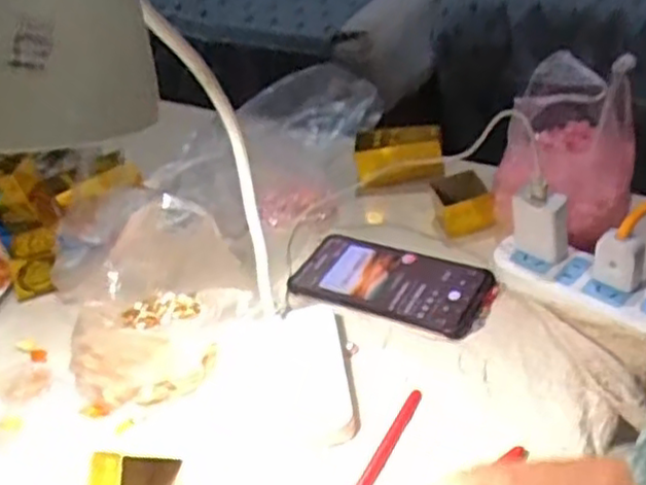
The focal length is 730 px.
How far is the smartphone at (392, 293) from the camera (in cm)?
60.4
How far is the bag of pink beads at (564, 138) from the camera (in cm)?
58.7
